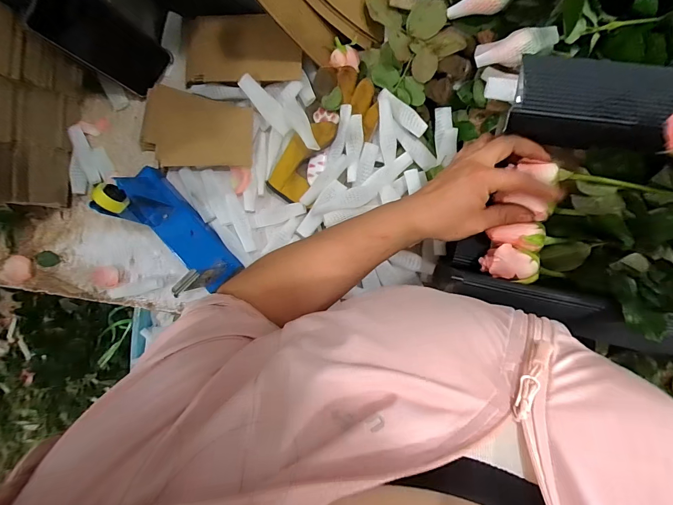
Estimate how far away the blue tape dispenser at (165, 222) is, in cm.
47.1
